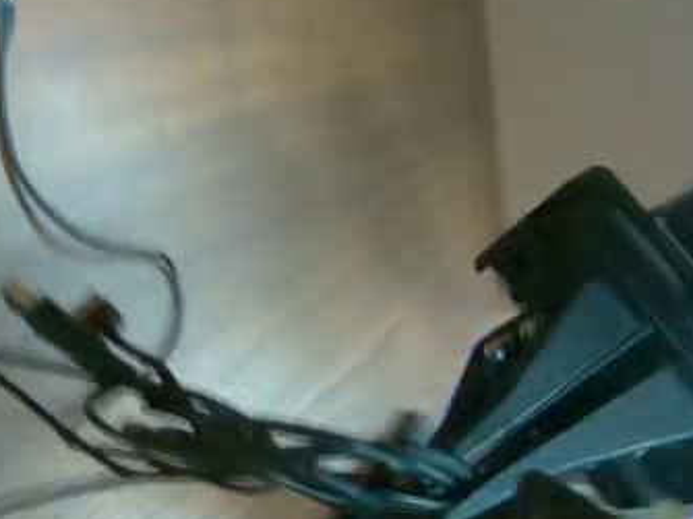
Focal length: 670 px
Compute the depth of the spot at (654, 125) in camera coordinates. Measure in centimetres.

86.1

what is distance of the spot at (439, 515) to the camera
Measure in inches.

7.1

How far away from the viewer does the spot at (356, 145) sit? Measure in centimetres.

58.8

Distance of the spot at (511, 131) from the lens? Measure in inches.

37.1

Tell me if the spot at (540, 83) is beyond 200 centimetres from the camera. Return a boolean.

false

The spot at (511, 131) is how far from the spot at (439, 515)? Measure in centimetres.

82.0

